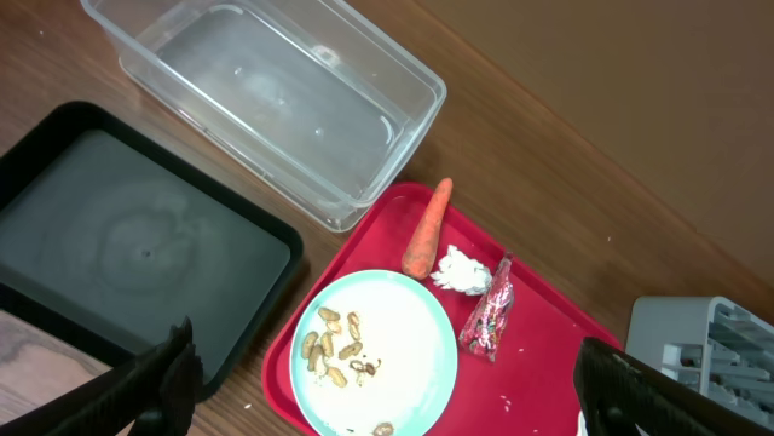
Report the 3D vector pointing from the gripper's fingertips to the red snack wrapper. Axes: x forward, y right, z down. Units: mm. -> 386, 120, 96
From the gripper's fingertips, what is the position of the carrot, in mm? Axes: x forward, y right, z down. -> 355, 35, 16
